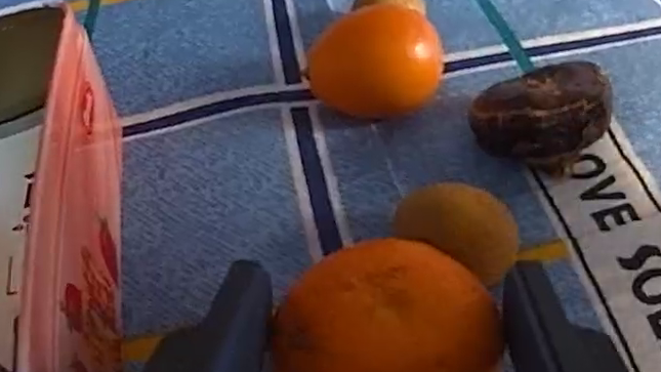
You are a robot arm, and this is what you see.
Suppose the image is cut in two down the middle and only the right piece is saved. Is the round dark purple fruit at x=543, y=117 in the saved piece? yes
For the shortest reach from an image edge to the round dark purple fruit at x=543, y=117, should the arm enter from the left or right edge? right
